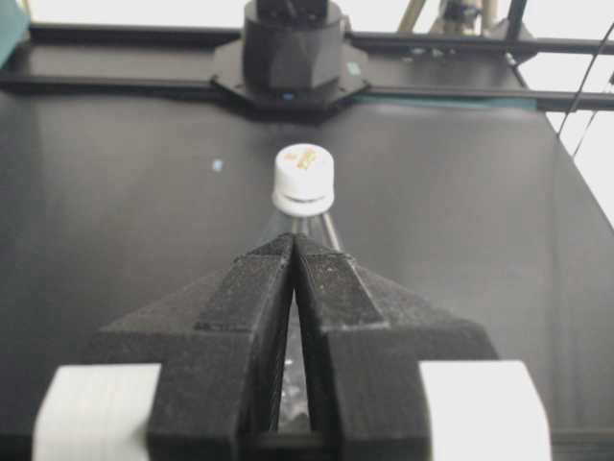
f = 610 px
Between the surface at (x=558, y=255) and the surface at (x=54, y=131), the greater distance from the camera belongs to the surface at (x=54, y=131).
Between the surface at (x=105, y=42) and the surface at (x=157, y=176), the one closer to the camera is the surface at (x=157, y=176).
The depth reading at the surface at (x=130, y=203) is 533 mm.
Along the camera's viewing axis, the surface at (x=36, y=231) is 498 mm out.
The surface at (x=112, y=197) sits 540 mm from the camera.
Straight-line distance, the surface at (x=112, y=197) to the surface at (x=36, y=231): 72 mm.
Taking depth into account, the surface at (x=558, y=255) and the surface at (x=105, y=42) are 634 mm apart.
